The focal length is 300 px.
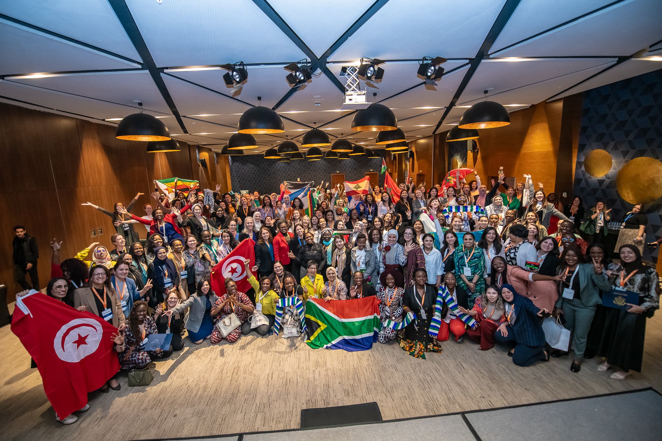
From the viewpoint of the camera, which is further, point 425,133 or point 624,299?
point 425,133

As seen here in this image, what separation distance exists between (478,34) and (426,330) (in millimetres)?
3811

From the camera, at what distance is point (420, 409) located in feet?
10.2

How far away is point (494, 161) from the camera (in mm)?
9820

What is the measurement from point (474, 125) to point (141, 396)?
5.71m

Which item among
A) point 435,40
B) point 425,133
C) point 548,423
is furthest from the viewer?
point 425,133

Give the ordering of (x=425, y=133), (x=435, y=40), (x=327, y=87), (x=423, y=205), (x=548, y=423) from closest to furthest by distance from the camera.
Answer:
(x=548, y=423) < (x=435, y=40) < (x=327, y=87) < (x=423, y=205) < (x=425, y=133)

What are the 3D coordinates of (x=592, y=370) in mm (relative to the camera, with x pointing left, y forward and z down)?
(-3089, 3523, 1779)

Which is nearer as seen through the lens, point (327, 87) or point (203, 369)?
point (203, 369)

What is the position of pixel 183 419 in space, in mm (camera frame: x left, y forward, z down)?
(1531, 3082, 2058)

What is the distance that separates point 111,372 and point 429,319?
4.06 meters

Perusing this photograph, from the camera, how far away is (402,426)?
2.87m

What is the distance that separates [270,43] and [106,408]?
4.52 meters

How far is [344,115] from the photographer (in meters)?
8.22

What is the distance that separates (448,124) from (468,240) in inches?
295

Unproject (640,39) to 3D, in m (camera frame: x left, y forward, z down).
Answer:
(-3.96, 3.80, -2.31)

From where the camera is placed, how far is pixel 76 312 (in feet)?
10.3

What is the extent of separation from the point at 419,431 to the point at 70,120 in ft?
31.4

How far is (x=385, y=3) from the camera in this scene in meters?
2.82

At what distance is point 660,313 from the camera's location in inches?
183

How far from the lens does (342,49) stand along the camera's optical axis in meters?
3.79

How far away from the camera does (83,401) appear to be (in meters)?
3.15
